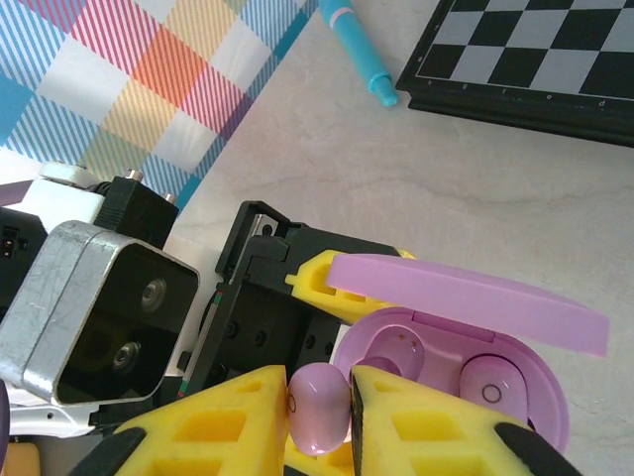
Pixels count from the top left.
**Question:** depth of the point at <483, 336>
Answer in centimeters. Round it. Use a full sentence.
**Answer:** From where the picture was taken, the point at <483, 336> is about 10 cm away.

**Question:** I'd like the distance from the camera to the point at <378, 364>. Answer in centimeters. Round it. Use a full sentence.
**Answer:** Relative to the camera, the point at <378, 364> sits at a depth of 11 cm.

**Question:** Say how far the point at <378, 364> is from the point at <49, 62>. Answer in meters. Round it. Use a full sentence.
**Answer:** The distance from the point at <378, 364> to the point at <49, 62> is 0.60 m.

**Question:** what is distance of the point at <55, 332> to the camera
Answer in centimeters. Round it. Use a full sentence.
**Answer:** The point at <55, 332> sits 9 cm from the camera.

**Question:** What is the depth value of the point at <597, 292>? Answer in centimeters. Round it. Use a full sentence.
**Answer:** The range from the camera to the point at <597, 292> is 31 cm.

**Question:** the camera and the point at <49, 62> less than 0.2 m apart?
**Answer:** No.

